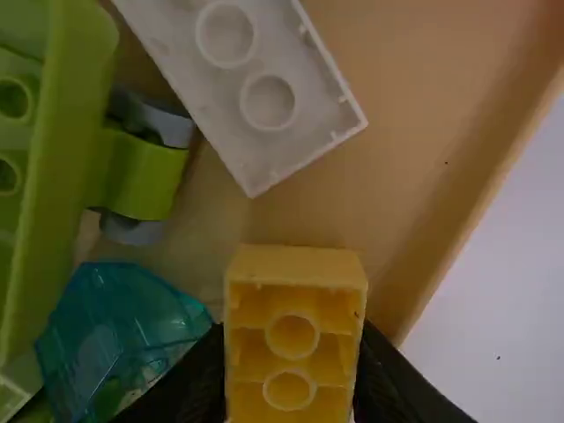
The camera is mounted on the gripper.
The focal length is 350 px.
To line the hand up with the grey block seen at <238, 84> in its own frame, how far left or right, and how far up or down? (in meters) left 0.012 m; up 0.065 m
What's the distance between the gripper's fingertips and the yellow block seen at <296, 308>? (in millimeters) about 23 mm
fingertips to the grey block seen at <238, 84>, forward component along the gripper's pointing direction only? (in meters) about 0.010 m
